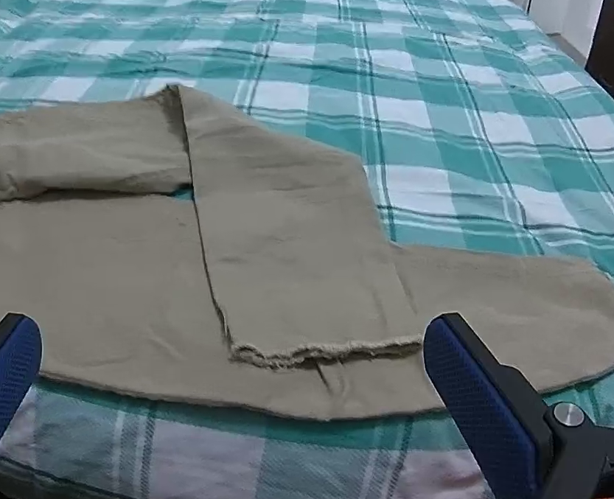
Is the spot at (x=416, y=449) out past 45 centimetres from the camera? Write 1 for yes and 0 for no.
0
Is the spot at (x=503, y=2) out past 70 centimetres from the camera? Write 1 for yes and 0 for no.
1
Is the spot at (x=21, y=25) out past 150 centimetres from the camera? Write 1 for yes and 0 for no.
0
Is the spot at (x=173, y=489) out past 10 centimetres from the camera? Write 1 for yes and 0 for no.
1
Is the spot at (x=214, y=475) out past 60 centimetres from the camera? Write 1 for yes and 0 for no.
0
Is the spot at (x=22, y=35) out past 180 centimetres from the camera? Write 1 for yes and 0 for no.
0
